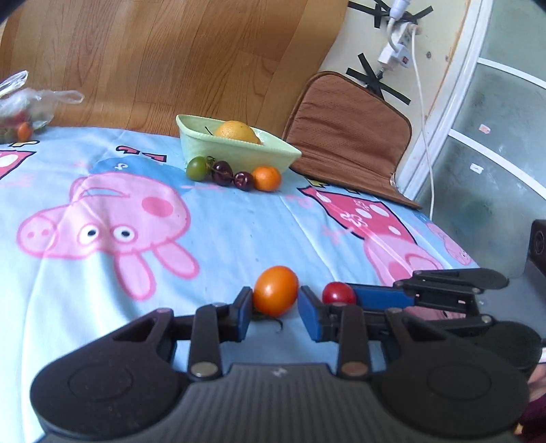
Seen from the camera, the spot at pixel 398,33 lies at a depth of 41cm.
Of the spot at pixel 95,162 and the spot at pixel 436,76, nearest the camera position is the spot at pixel 95,162.
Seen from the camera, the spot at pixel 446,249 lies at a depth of 41cm.
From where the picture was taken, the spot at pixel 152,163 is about 29cm away.
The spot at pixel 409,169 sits 71cm from the camera.
